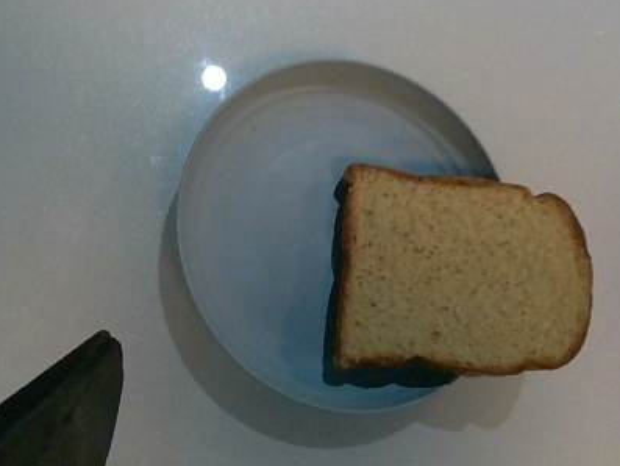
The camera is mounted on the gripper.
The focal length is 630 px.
Operator: Tell me the distance between the plate at pixel 256,219 and pixel 334,249. In m, please. Leave out the unit.
Robot: 0.047
Operator: How far from the camera would you say pixel 347,22 is in m? Leave out the unit.
Robot: 0.404
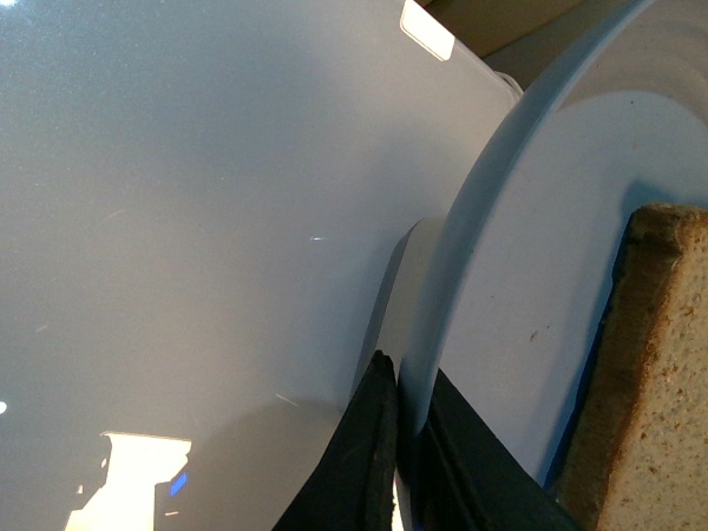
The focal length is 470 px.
Operator: Tell me the distance between the bread at pixel 664,379 and pixel 110,191. In m, please. Leave out the unit.
Robot: 0.355
Operator: How far from the camera would you say the bread at pixel 664,379 is in m? Leave out the unit.
Robot: 0.131
